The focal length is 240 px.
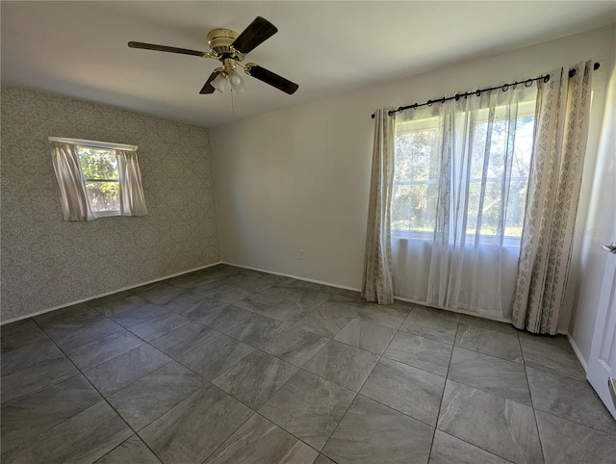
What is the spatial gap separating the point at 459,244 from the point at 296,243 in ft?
6.96

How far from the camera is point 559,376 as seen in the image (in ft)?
5.51

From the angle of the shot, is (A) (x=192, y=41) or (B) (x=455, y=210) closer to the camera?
(A) (x=192, y=41)

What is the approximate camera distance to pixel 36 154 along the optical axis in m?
2.68

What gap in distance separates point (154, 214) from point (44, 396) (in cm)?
260

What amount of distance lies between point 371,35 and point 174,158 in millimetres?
3412

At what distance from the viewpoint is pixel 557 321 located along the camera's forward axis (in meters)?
2.10

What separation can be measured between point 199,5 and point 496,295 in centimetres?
332

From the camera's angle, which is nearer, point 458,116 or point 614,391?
point 614,391

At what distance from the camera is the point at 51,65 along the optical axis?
6.97 feet

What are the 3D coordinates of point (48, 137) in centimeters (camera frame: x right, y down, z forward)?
(-293, -107, 273)

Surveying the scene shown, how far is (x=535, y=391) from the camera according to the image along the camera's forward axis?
61.9 inches

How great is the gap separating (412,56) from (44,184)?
13.5ft

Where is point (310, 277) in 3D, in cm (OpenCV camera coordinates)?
(4, 69, 366)

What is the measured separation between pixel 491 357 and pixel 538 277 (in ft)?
2.70

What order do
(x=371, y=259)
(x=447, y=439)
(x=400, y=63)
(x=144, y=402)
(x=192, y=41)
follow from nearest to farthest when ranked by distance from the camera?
(x=447, y=439) < (x=144, y=402) < (x=192, y=41) < (x=400, y=63) < (x=371, y=259)

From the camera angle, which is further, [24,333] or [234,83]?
[24,333]

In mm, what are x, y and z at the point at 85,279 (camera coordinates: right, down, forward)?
(-2870, 614, 3111)

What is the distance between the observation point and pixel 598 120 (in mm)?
1896

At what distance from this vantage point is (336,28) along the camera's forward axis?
5.77ft

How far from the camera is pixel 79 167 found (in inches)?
115

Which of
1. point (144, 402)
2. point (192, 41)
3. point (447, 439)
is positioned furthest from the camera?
point (192, 41)

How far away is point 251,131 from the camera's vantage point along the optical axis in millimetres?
3863
